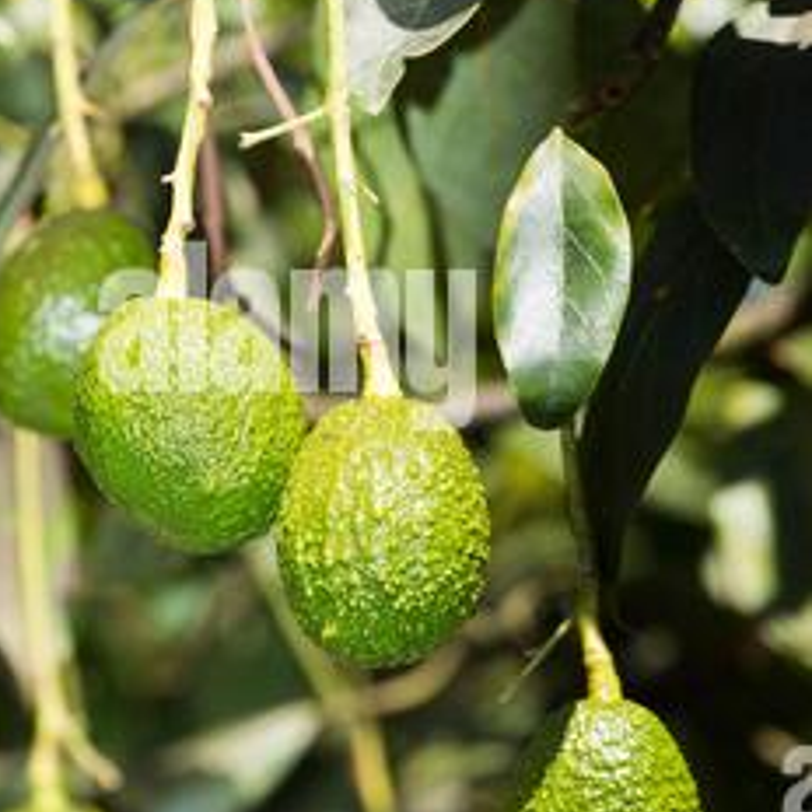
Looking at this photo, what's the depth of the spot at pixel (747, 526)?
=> 1.83 meters
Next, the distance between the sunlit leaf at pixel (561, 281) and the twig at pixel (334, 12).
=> 0.12 meters
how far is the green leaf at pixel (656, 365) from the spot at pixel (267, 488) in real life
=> 0.17 meters
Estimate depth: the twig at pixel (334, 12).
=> 1.25 meters
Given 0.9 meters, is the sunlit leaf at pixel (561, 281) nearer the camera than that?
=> No
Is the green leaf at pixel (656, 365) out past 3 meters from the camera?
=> No
